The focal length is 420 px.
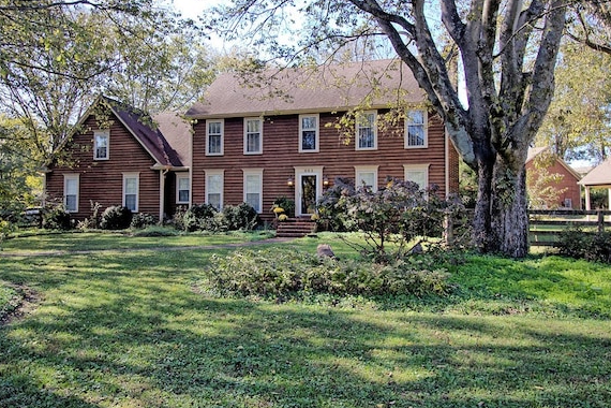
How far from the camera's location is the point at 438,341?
4.39 metres

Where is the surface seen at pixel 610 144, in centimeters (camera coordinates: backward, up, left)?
(-1339, 186, -952)

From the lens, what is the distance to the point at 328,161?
18942 mm

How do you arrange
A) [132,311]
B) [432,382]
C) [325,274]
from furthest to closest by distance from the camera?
[325,274]
[132,311]
[432,382]

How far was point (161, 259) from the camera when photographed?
1003cm

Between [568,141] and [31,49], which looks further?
[568,141]

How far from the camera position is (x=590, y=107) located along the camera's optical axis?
1564cm

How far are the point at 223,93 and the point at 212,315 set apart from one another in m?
17.7

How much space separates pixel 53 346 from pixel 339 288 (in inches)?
146

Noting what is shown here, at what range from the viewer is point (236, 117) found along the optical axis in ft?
65.9

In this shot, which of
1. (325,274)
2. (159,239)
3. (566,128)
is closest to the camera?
(325,274)

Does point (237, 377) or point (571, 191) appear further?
point (571, 191)

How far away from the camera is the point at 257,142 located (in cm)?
2001

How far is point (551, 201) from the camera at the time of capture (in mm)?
30290

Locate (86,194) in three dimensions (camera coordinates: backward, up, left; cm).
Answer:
(-2178, 48, 1146)

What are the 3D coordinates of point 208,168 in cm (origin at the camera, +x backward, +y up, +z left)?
(-2048, 176, 475)

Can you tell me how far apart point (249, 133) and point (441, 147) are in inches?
343

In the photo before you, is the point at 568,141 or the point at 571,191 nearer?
the point at 568,141

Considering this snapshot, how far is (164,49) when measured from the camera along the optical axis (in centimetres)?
975

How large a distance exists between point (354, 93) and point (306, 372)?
1675cm

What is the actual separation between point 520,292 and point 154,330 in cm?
535

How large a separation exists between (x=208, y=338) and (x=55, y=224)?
64.2ft

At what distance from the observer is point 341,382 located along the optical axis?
3.38 meters
